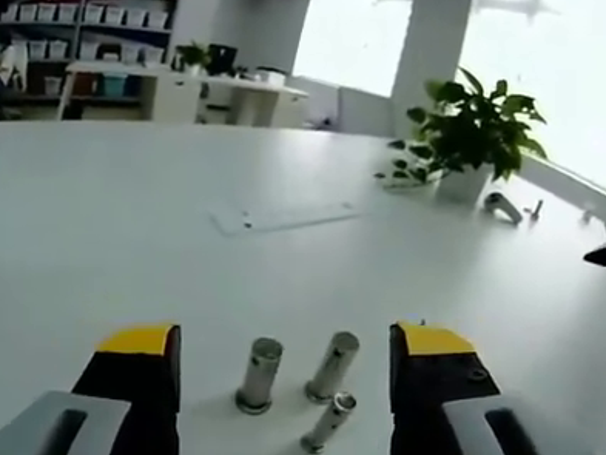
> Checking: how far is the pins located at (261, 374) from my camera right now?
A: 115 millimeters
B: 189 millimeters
B
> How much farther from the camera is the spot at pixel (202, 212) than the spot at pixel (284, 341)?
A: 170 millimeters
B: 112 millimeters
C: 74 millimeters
A
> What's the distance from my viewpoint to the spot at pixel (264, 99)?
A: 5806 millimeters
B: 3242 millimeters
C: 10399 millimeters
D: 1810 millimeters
B
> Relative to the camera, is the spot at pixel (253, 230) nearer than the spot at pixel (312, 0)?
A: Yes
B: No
A
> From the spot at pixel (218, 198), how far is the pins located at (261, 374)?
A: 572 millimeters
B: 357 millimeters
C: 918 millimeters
B
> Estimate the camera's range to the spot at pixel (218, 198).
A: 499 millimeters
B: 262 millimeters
A
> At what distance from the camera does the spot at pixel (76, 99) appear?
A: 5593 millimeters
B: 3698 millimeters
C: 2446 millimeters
B
